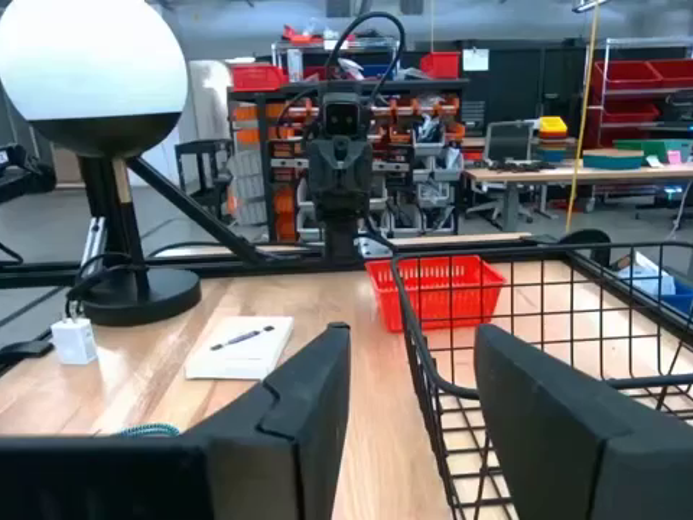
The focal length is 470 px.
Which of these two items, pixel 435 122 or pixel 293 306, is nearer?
pixel 293 306

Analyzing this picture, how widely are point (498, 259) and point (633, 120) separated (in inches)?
194.15

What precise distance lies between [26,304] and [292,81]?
2.304 meters

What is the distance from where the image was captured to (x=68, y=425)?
15.98 inches

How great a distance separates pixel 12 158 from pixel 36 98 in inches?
17.53

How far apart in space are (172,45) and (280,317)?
357mm

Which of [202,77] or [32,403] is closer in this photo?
[32,403]

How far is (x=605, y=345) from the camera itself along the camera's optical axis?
0.484m

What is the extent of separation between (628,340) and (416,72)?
2.240 m

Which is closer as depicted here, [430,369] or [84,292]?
[430,369]

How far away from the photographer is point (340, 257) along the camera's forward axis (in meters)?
0.762

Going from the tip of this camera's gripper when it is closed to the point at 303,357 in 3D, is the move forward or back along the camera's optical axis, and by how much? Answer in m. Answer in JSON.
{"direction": "back", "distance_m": 0.023}

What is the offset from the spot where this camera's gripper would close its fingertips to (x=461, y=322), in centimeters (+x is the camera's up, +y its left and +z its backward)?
(-5.5, -12.0, -43.4)

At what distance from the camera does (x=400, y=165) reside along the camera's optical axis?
230.9 centimetres

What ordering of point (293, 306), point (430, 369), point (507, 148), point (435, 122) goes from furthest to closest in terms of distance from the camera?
1. point (507, 148)
2. point (435, 122)
3. point (293, 306)
4. point (430, 369)

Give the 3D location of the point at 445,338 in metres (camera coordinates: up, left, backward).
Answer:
(-0.089, -0.112, -0.523)

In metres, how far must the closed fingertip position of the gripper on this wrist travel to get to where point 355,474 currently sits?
0.262

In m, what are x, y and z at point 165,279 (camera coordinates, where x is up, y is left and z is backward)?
(-0.028, 0.259, -0.678)

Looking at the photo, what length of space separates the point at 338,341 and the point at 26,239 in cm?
418.4

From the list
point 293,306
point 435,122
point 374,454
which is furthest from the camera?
point 435,122

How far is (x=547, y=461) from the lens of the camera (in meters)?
0.070

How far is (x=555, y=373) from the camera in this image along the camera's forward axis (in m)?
0.076

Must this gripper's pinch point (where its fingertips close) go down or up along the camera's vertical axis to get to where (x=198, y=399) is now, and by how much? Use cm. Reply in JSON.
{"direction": "down", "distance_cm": 11.0}

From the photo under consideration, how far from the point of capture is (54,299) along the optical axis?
324.8 cm

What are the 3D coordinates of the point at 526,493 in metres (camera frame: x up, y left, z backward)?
(-0.040, -0.031, -0.078)

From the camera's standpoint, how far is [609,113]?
4723 millimetres

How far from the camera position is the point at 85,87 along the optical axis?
0.496m
